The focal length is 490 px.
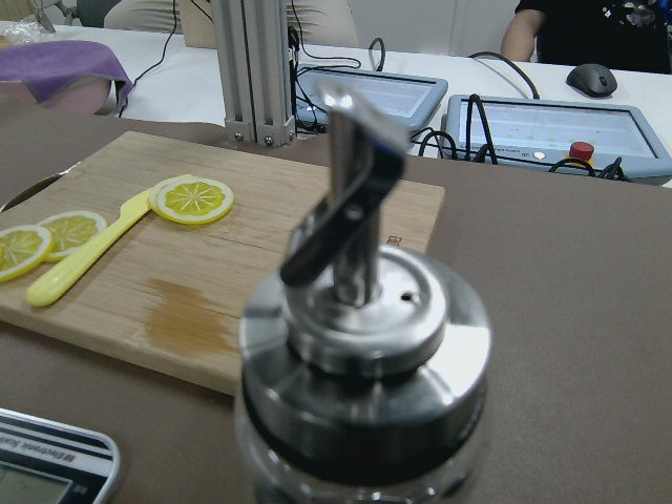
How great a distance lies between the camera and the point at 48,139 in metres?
0.523

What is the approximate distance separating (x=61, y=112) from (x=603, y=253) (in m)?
0.595

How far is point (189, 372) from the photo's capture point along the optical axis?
274 mm

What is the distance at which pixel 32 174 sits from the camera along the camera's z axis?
0.462m

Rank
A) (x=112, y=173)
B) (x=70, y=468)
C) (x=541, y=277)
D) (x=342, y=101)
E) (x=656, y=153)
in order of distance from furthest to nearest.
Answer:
1. (x=656, y=153)
2. (x=112, y=173)
3. (x=541, y=277)
4. (x=70, y=468)
5. (x=342, y=101)

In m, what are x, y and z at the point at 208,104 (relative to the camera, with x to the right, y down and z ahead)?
(-0.233, -0.265, 0.880)

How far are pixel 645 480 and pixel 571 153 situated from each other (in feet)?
1.587

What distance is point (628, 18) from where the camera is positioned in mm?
1307

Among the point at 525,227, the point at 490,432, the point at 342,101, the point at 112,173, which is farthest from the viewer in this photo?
the point at 112,173

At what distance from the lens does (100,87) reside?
2.532 ft

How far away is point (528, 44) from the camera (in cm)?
140.3

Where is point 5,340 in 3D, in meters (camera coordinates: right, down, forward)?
(-0.208, 0.057, 0.304)

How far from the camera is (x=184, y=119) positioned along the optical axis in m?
0.826

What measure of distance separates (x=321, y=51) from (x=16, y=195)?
83.0cm

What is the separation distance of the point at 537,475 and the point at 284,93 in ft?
1.272

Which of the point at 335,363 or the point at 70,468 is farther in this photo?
the point at 70,468

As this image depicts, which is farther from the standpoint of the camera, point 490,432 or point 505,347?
point 505,347

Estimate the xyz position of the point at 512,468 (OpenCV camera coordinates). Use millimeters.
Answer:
(88, 109, 243)

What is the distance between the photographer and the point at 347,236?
3.27 inches

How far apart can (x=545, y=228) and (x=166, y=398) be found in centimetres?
31.4

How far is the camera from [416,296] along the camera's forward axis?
0.314 ft

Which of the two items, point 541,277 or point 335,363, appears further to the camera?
point 541,277

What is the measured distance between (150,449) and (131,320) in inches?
3.23
